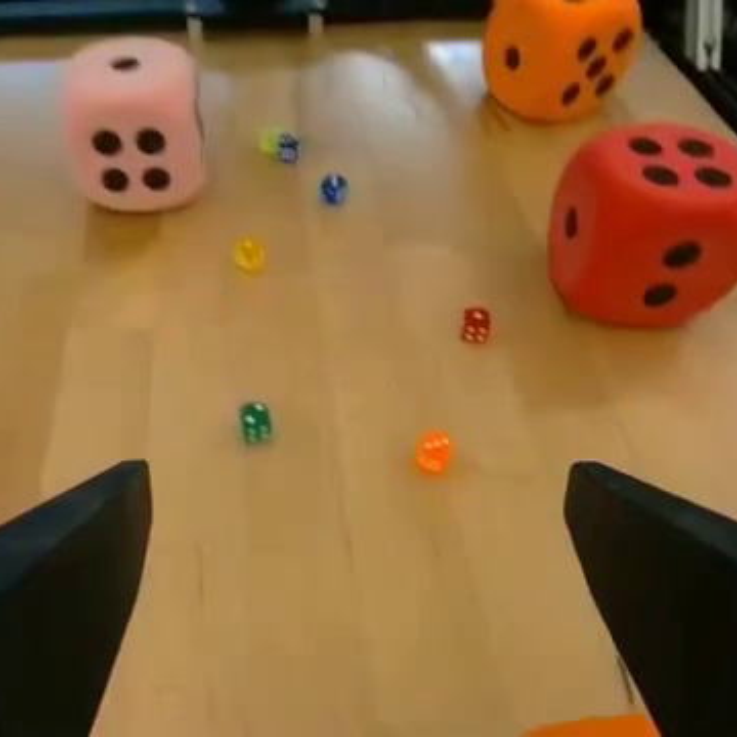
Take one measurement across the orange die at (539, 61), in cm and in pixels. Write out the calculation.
True span ≈ 11.0 cm
Opposite edges: (484, 61), (629, 61)
Span in pixels = 629 - 484 = 145 px
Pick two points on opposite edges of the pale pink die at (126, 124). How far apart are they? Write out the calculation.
True span ≈ 7.9 cm
Opposite edges: (66, 128), (196, 120)
Span in pixels = √((196 - 66)² + (128 - 120)²) = 130 px
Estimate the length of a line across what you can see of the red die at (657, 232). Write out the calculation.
True span ≈ 11.2 cm
Opposite edges: (657, 125), (657, 326)
Span in pixels = 326 - 125 = 201 px
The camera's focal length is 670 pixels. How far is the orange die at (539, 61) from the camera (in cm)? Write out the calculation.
Depth = focal length · true span / span in pixels = 670 · 11.0 / 145 = 50.8 cm
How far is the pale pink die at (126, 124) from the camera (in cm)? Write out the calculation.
Depth = focal length · true span / span in pixels = 670 · 7.9 / 130 = 40.7 cm
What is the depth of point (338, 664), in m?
0.27
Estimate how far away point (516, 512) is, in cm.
31.2
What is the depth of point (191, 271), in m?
0.44
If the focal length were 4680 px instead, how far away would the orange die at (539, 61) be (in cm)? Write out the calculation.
Depth = focal length · true span / span in pixels = 4680 · 11.0 / 145 = 355.0 cm
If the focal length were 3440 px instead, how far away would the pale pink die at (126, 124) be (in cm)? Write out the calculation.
Depth = focal length · true span / span in pixels = 3440 · 7.9 / 130 = 209.0 cm
